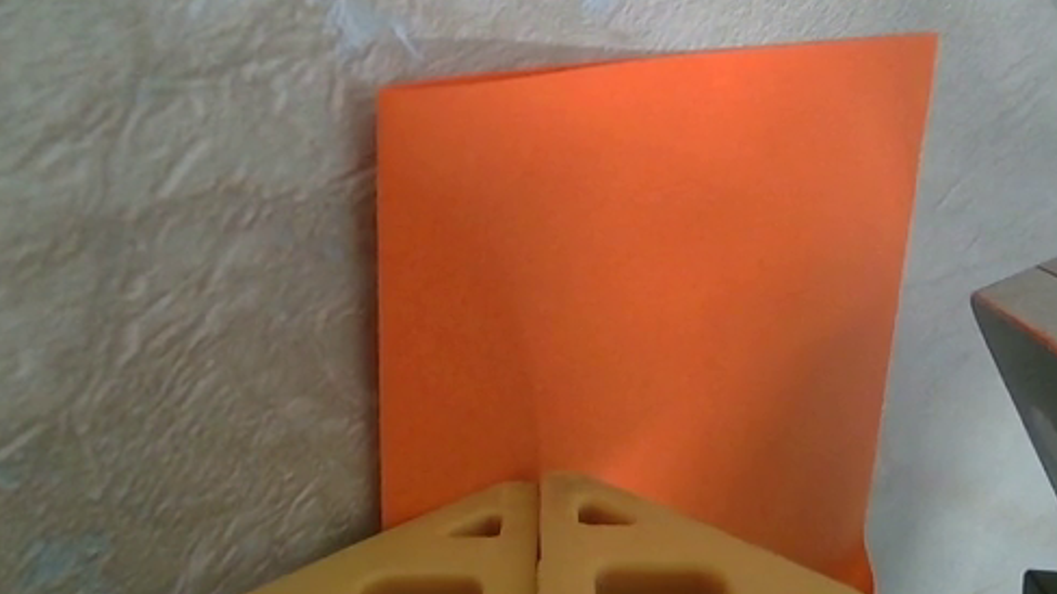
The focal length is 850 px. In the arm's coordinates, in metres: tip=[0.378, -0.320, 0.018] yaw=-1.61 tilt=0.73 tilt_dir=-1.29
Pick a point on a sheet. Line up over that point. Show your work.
Sheet: pixel (655, 276)
Spot straight below the gripper: (530, 511)
Gap right in the picture ≈ 0.017 m
Gap up in the picture ≈ 0.025 m
Picture right, in the arm's axes = (cos(yaw), sin(yaw)) = (cos(-1.61), sin(-1.61)) = (-0.039, -0.999)
Picture up, in the arm's axes = (-sin(yaw), cos(yaw)) = (0.999, -0.039)
Move = gap right × picture right + gap up × picture up = 0.017 × (-0.039, -0.999) + 0.025 × (0.999, -0.039) = (0.024, -0.018) m
Goal = tip + move = (0.378, -0.320) + (0.024, -0.018) = (0.402, -0.338) m
Distance to move = √(0.024² + (-0.018)²) = 0.030 m
Lined up to begin with (within 0.02 m)? 0.030 ≥ 0.02, so no
